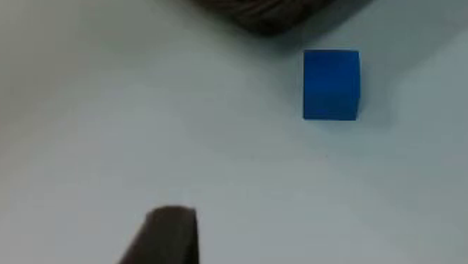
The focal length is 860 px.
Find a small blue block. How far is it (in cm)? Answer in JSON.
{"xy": [329, 70], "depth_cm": 45.1}
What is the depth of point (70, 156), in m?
0.456
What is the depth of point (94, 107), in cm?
47.6
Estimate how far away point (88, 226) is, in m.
0.429
